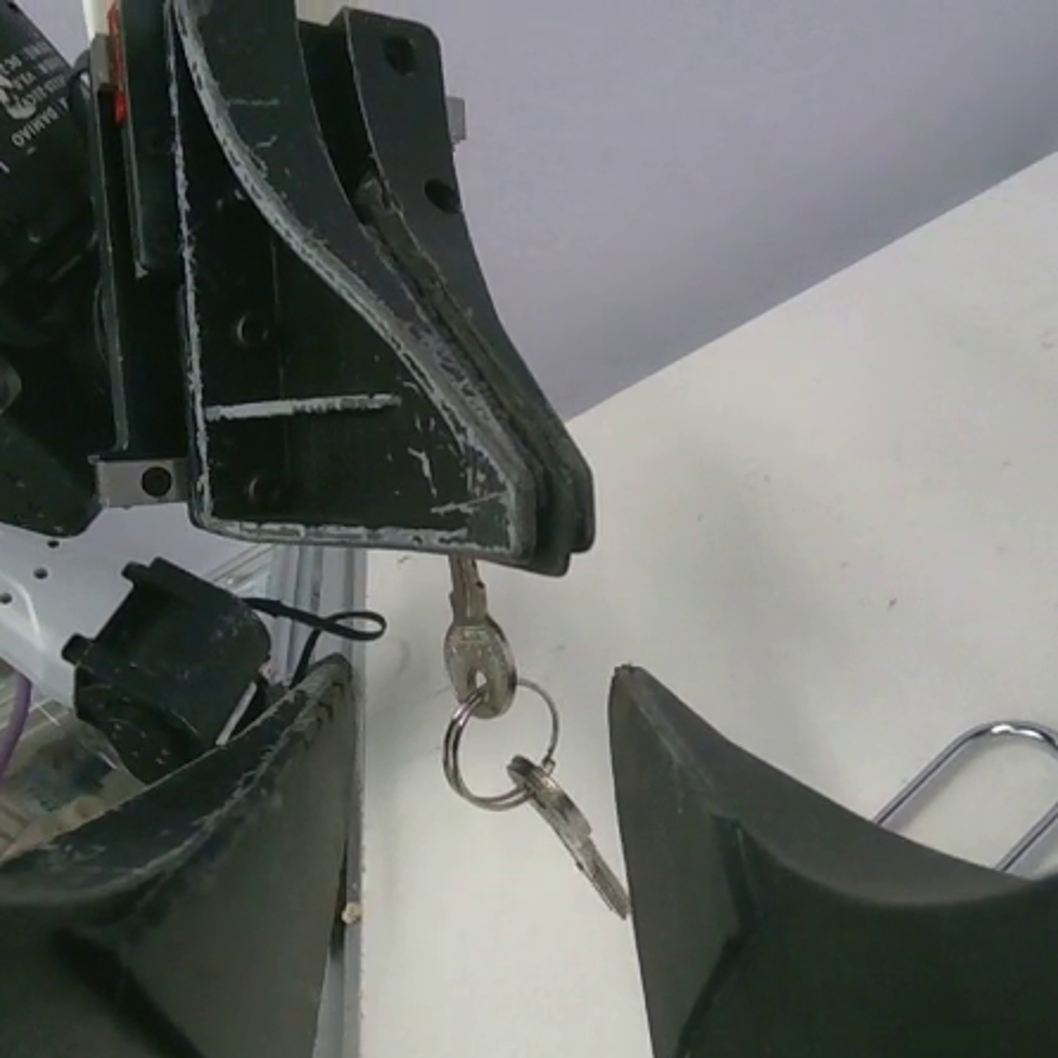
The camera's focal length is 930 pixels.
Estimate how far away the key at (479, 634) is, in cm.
15.5
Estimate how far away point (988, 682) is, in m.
0.344
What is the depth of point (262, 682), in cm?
46.2
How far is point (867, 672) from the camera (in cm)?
37.4
